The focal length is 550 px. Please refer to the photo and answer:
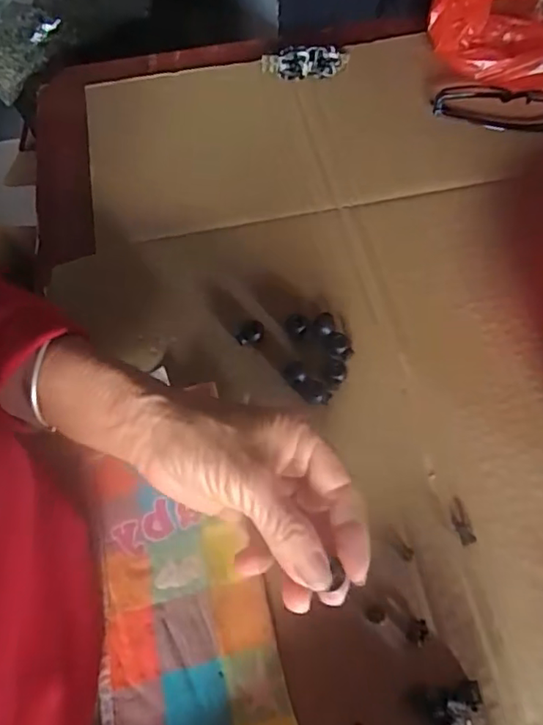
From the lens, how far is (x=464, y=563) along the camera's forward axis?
1.089 feet

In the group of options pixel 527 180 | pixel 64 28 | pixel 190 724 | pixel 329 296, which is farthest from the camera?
pixel 64 28

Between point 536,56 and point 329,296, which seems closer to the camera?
point 329,296

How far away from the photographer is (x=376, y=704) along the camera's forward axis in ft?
1.004

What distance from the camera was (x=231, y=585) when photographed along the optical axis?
32.1cm

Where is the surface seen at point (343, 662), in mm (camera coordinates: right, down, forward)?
(36, 154, 312)

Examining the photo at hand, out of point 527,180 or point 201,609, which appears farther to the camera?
point 527,180

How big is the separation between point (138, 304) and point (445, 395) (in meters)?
0.219

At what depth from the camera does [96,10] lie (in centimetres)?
73.9

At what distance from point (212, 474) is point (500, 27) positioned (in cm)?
48.4

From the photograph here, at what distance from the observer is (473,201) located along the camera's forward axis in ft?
1.425

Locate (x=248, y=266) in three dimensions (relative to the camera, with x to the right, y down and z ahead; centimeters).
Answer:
(-1.7, -7.4, 40.8)

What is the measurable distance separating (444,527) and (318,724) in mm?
120

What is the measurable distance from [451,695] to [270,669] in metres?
0.092

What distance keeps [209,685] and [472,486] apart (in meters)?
0.183

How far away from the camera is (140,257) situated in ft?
1.349

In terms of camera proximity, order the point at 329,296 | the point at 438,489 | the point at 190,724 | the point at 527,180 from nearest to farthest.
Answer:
the point at 190,724, the point at 438,489, the point at 329,296, the point at 527,180

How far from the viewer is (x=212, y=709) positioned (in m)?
0.301

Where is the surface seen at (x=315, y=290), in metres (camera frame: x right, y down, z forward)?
(0.031, -0.053, 0.395)

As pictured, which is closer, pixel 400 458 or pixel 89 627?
pixel 89 627

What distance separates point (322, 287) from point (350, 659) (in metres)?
0.224

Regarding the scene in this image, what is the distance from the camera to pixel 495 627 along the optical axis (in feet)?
1.056

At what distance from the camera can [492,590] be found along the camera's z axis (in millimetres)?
328
